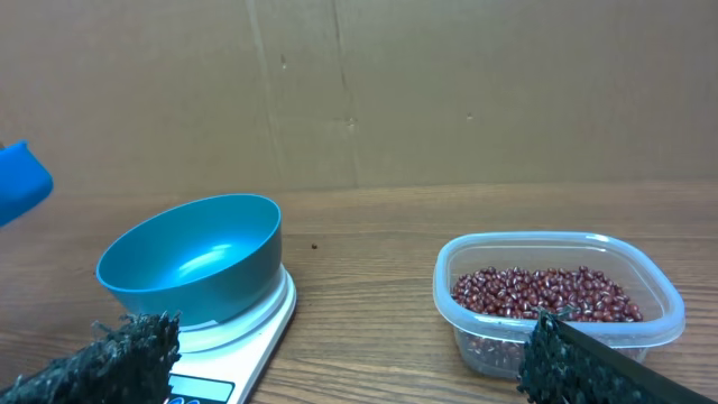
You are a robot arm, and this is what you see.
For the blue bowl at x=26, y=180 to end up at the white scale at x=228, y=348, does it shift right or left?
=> Right.
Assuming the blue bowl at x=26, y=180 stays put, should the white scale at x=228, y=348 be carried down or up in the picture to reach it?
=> Up.
